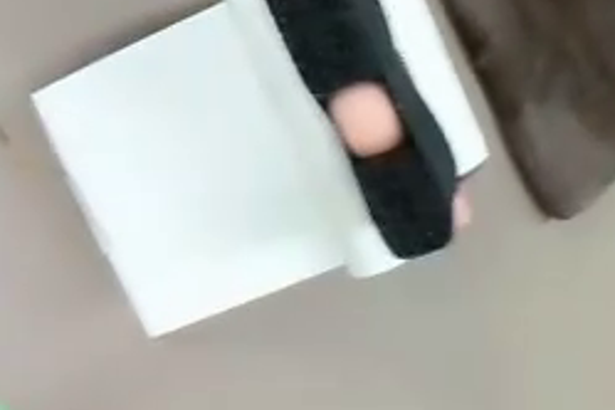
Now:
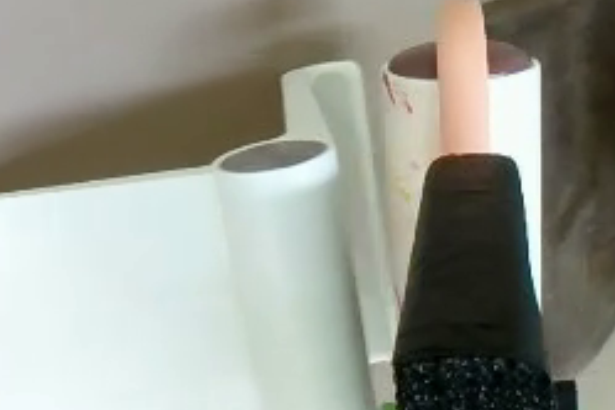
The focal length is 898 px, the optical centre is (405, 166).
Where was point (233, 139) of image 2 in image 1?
hidden
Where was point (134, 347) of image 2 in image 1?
[200, 137]
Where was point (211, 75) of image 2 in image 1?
out of view
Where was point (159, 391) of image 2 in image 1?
[223, 166]
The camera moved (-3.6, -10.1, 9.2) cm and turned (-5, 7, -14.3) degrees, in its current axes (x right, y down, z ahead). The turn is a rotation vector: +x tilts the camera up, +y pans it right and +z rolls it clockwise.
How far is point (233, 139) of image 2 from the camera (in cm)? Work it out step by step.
Match in image 1: hidden, so can't triangulate
Depth ≈ 26.9 cm
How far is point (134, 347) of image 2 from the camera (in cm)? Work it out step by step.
Match in image 1: (200, 137)
Lens distortion: too large to triangulate
Depth ≈ 20.2 cm
